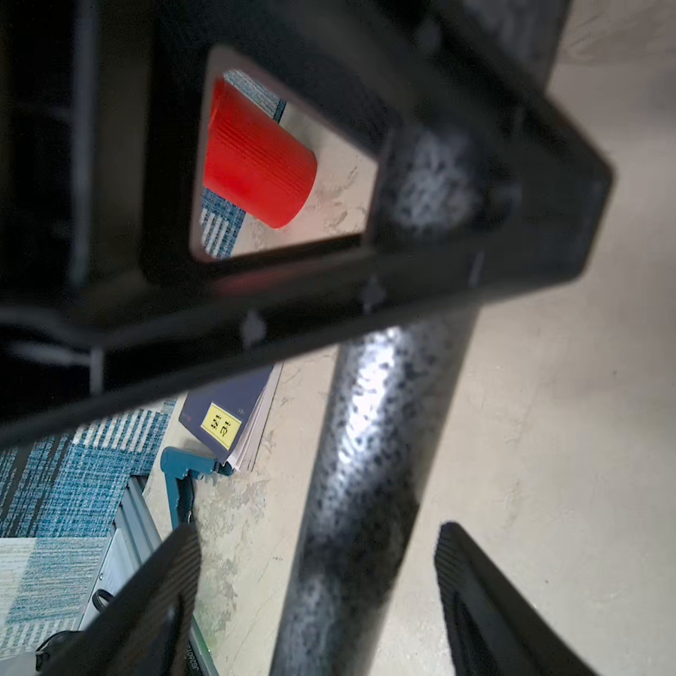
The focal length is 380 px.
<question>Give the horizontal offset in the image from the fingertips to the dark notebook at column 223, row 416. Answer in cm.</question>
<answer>left: 11.2 centimetres</answer>
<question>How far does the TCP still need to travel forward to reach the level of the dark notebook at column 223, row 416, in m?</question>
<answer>0.294 metres</answer>
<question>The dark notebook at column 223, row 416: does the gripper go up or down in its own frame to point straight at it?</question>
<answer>down</answer>
